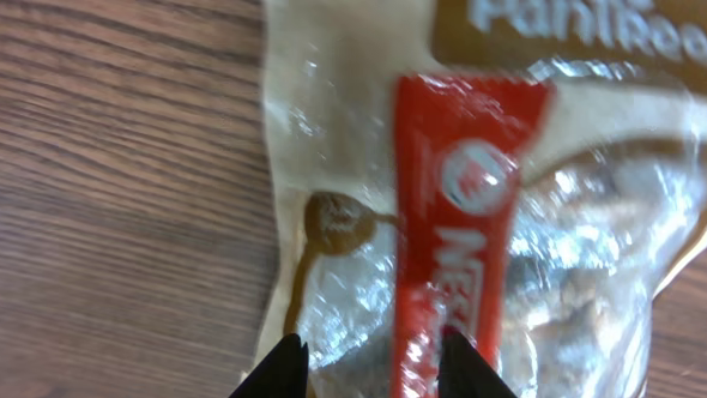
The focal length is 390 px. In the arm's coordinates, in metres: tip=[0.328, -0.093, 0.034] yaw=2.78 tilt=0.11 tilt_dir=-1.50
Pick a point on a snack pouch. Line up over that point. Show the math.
Snack pouch: pixel (630, 173)
Going straight down, the gripper lands at: (368, 302)
Offset right in the picture ≈ 0.064 m
Offset up in the picture ≈ 0.042 m
Picture right, in the arm's axes = (cos(yaw), sin(yaw)) = (cos(2.78), sin(2.78)) = (-0.935, 0.354)
Picture up, in the arm's axes = (-sin(yaw), cos(yaw)) = (-0.354, -0.935)
Move = offset right × picture right + offset up × picture up = 0.064 × (-0.935, 0.354) + 0.042 × (-0.354, -0.935) = (-0.075, -0.017) m
New position = tip + move = (0.328, -0.093) + (-0.075, -0.017) = (0.253, -0.110) m
Distance to move = √((-0.075)² + (-0.017)²) = 0.077 m
Lined up before moving (within 0.02 m)? 0.077 ≥ 0.02, so no
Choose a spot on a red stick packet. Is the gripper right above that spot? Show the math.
Red stick packet: pixel (467, 119)
Going straight down, the gripper lands at: (368, 302)
Offset right in the picture ≈ 0.023 m
Offset up in the picture ≈ 0.056 m
Picture right, in the arm's axes = (cos(yaw), sin(yaw)) = (cos(2.78), sin(2.78)) = (-0.935, 0.354)
Picture up, in the arm's axes = (-sin(yaw), cos(yaw)) = (-0.354, -0.935)
Move = offset right × picture right + offset up × picture up = 0.023 × (-0.935, 0.354) + 0.056 × (-0.354, -0.935) = (-0.041, -0.044) m
New position = tip + move = (0.328, -0.093) + (-0.041, -0.044) = (0.287, -0.137) m
Distance to move = √((-0.041)² + (-0.044)²) = 0.060 m
Lined up (within 0.02 m)? 0.060 ≥ 0.02, so no
